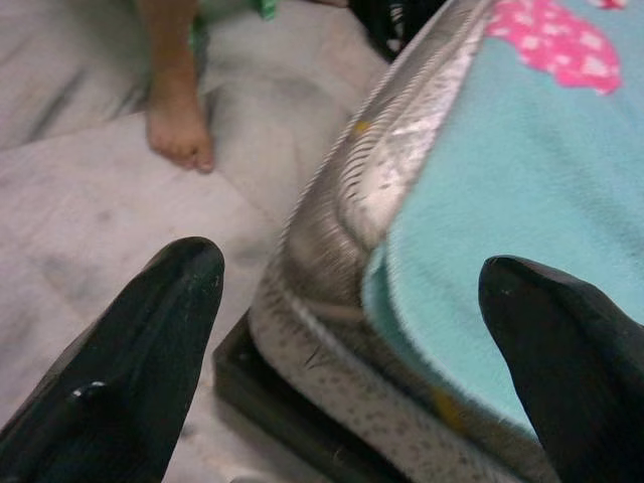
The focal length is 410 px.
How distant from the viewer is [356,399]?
0.247 m

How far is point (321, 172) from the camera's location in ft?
0.789

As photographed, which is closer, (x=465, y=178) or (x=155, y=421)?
(x=155, y=421)

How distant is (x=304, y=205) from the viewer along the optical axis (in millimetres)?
227

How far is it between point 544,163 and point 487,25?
12.6cm

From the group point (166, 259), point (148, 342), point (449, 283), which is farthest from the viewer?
point (449, 283)

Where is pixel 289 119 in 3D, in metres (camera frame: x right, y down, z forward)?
(-0.074, -0.237, 0.790)

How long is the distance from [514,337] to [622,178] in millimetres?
211

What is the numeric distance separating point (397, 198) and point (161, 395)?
0.465ft

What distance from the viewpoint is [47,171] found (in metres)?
0.628

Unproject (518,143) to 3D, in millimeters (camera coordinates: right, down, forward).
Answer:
(108, -56, 230)

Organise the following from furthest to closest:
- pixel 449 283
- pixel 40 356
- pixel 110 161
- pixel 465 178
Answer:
pixel 110 161
pixel 40 356
pixel 465 178
pixel 449 283

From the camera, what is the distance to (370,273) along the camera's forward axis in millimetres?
173

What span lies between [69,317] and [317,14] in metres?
0.807

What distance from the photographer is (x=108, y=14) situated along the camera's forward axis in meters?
0.853

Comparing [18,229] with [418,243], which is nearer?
[418,243]

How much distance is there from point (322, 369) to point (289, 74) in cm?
73.0

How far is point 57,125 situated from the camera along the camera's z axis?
0.678m

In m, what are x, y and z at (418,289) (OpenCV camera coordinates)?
(0.038, 0.020, 0.170)

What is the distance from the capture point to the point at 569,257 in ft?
0.644

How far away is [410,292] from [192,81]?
630 millimetres

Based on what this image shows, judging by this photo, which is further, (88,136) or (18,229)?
(88,136)

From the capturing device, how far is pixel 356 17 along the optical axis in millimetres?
968
